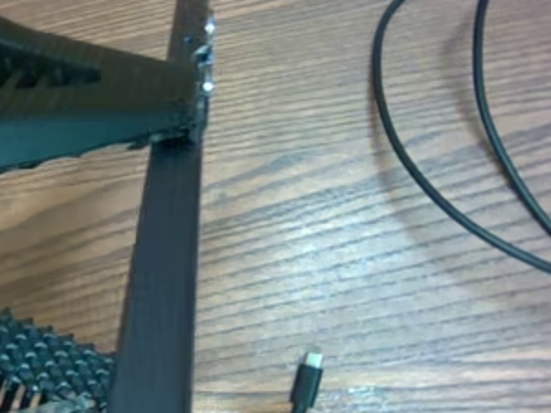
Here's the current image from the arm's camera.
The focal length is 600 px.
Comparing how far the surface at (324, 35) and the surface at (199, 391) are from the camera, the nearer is the surface at (199, 391).
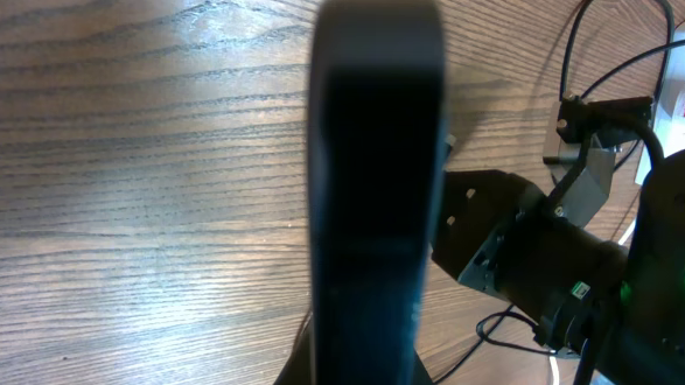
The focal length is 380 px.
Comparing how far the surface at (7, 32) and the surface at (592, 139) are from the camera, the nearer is the surface at (7, 32).
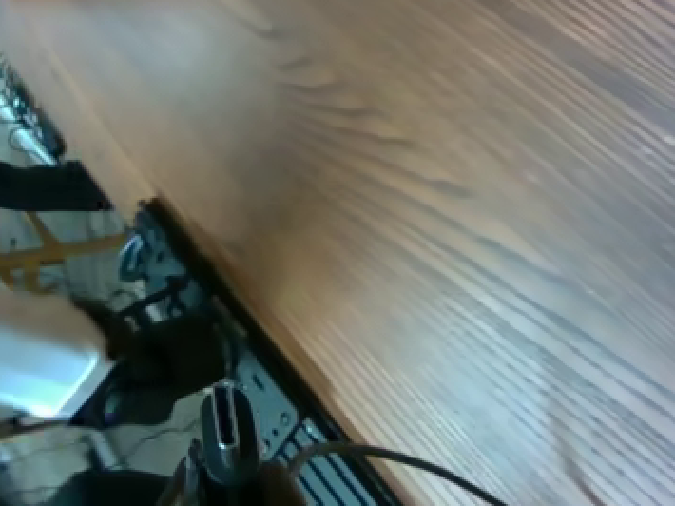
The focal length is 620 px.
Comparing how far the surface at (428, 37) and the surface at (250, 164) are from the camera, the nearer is the surface at (428, 37).
